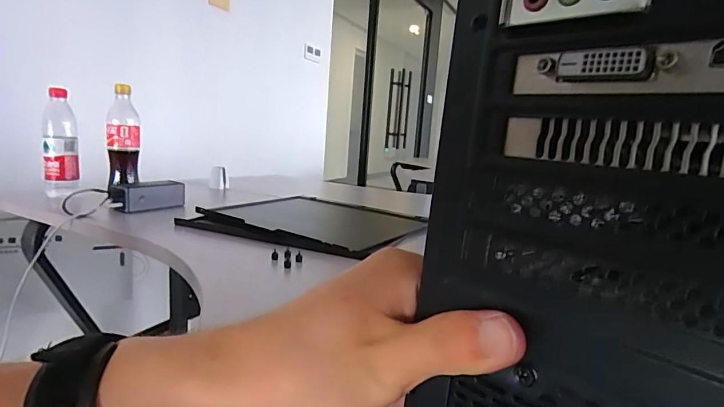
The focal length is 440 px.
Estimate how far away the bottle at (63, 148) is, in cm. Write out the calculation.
Opposite edges: (57, 86), (62, 195)
True size ≈ 23.3 cm
Apparent size = √((62 − 57)² + (195 − 86)²) = 109 px
Depth = focal length × true size / apparent size = 440 × 23.3 / 109 = 94.1 cm
